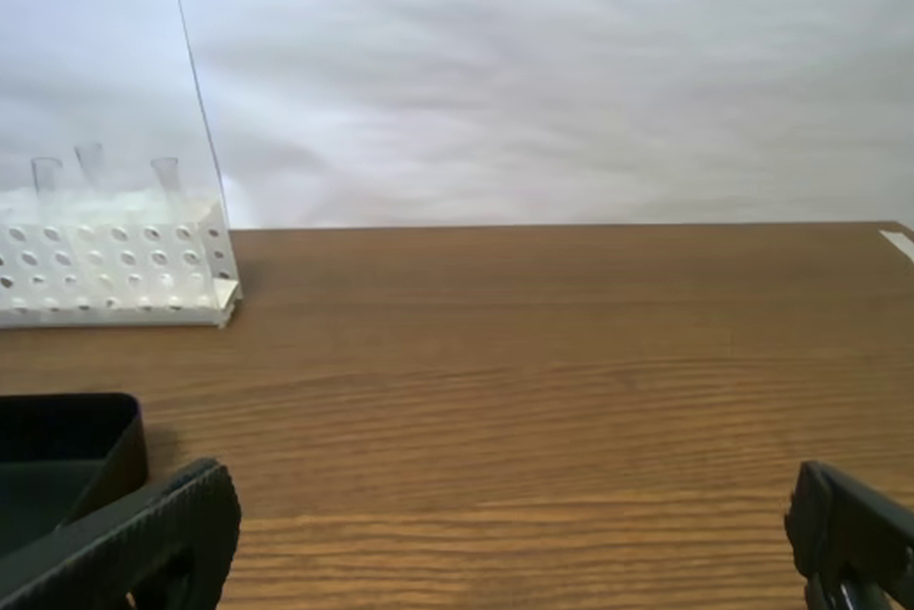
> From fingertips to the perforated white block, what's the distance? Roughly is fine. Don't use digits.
Forty-four centimetres
